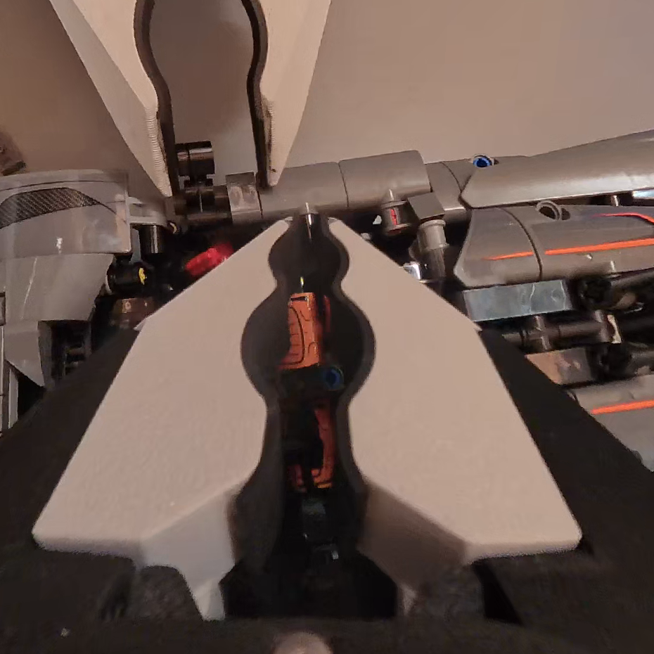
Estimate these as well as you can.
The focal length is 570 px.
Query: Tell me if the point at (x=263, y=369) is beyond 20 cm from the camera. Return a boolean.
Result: False
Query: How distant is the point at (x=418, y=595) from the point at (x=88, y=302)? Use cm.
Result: Approx. 10.1 cm
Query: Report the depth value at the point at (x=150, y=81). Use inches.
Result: Approx. 4.9 in
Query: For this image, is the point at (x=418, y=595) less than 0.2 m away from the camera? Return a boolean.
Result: True
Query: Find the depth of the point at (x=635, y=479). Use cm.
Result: Approx. 7.4 cm
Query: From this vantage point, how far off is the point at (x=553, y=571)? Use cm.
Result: Approx. 6.5 cm
